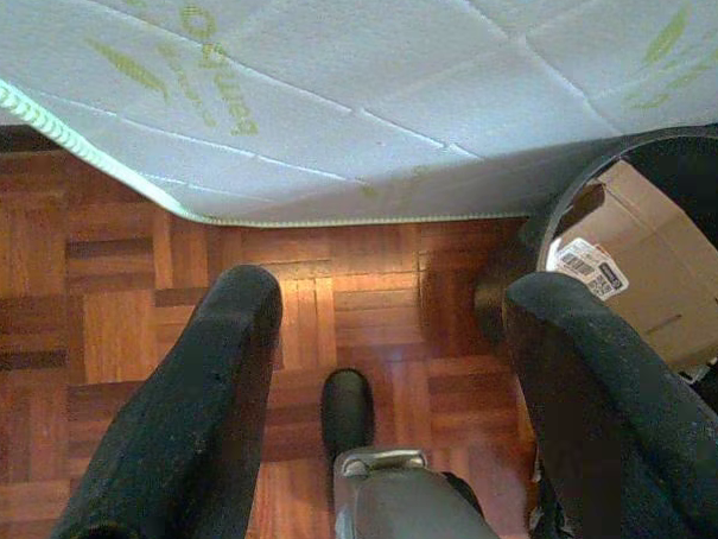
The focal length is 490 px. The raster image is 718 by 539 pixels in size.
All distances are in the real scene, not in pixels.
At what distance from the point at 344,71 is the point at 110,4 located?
11.3 centimetres

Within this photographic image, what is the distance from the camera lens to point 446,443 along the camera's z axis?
66.1cm

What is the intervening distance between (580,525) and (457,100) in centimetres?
27.1

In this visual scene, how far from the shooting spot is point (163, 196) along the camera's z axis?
483 mm

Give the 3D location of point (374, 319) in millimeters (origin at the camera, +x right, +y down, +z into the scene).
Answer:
(21, 70, 665)

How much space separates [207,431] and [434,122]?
31.2 centimetres

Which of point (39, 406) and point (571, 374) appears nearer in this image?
point (571, 374)

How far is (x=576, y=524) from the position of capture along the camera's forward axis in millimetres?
75

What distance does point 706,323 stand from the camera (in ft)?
1.550

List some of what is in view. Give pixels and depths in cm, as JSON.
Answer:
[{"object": "parquet floor", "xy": [119, 328], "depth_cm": 64.9}]

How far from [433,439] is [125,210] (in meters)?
0.529

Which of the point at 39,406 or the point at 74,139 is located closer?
the point at 74,139

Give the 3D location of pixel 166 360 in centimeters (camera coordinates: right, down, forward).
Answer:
(-2.8, 1.3, 6.9)

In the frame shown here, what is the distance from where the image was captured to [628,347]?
71 millimetres

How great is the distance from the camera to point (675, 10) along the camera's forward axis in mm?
223

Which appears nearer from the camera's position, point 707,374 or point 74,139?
point 74,139

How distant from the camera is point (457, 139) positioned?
369mm

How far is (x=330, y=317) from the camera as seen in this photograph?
662 mm
